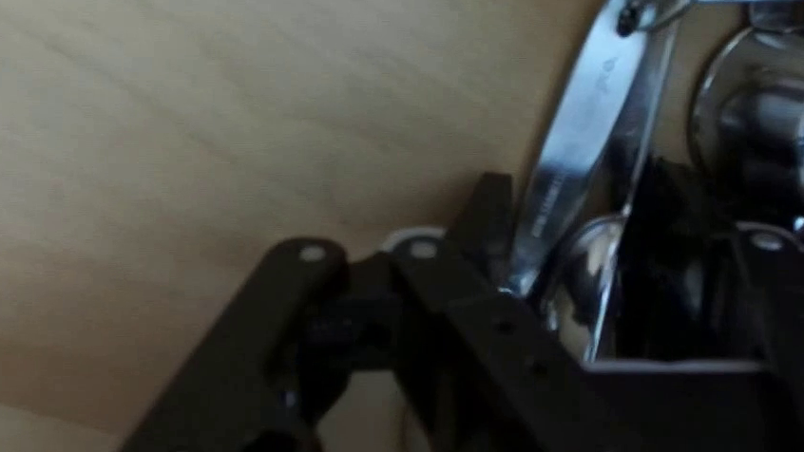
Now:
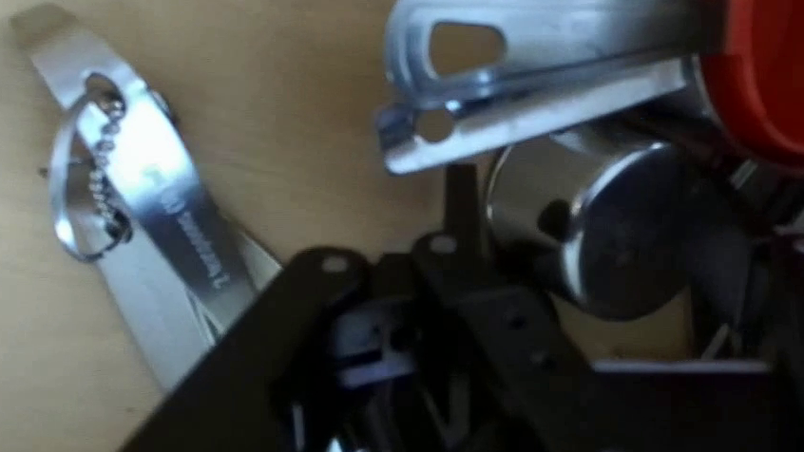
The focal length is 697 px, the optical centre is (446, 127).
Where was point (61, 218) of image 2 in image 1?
moved
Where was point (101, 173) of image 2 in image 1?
moved
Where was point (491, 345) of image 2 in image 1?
on the gripper
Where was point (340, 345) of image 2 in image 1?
on the gripper
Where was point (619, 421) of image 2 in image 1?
on the gripper
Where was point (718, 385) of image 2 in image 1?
on the gripper
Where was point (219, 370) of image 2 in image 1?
on the gripper
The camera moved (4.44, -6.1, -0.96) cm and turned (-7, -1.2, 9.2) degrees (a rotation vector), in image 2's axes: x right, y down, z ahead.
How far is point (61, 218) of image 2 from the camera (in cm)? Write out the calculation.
Same point in image 1: it moved, so can't triangulate
Depth ≈ 13.8 cm
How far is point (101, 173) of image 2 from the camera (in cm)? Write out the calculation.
Same point in image 1: it moved, so can't triangulate
Depth ≈ 13.3 cm
